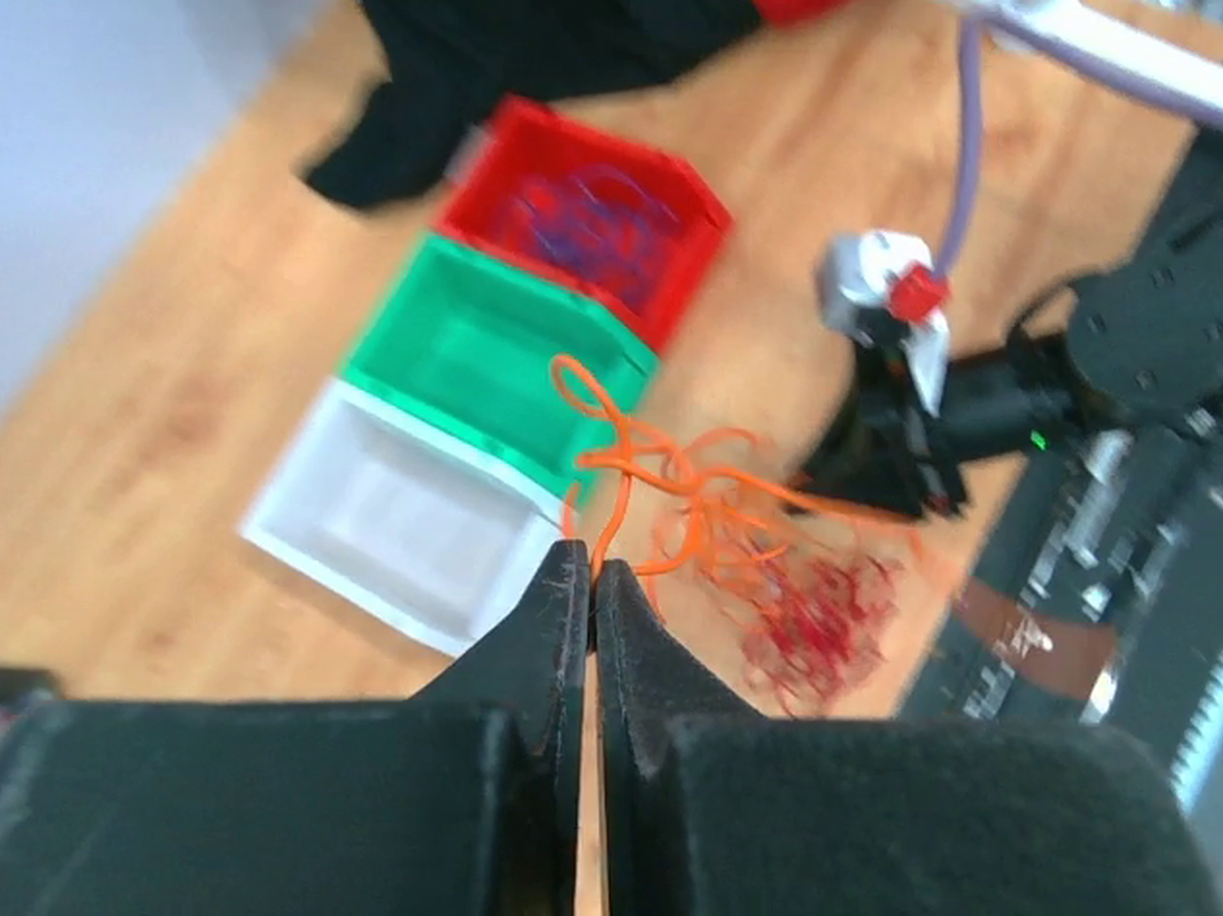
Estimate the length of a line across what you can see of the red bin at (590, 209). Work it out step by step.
Physical size ≈ 18.3 cm
Edges: (480, 153), (704, 275)
Size in the image = sqrt((704 - 480)^2 + (275 - 153)^2) = 255 px
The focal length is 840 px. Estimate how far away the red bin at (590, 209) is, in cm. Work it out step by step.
Distance from the camera = focal length * physical size / size in the image = 840 * 18.3 / 255 = 60.3 cm
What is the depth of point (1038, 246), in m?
0.605
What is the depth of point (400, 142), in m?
0.642
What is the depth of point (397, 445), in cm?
62.5
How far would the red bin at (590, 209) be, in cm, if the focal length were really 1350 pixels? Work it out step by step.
Distance from the camera = focal length * physical size / size in the image = 1350 * 18.3 / 255 = 96.9 cm
